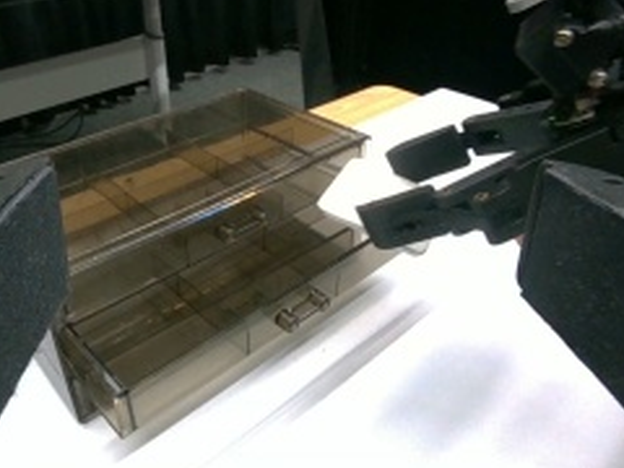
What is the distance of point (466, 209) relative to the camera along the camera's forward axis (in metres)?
0.242

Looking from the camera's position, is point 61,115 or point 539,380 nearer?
point 539,380

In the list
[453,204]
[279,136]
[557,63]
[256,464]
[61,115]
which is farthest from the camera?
[61,115]

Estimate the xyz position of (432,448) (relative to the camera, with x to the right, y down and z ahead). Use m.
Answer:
(0.063, 0.113, 0.310)

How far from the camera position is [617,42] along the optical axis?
0.198 meters

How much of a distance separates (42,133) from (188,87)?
2.372ft

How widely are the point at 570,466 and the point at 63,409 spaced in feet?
0.901

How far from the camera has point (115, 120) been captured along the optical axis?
2.192 meters

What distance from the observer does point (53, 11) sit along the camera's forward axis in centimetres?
198.2

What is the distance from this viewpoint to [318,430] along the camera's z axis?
316mm

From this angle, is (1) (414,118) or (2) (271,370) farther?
(1) (414,118)

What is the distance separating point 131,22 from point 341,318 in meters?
2.190

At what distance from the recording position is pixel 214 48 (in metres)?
2.693

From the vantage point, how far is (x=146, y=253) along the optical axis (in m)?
0.289

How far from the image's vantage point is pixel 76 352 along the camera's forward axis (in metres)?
0.273

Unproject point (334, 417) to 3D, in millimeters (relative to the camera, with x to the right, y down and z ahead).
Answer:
(12, 102, 323)

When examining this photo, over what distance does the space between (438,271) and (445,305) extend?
38 mm
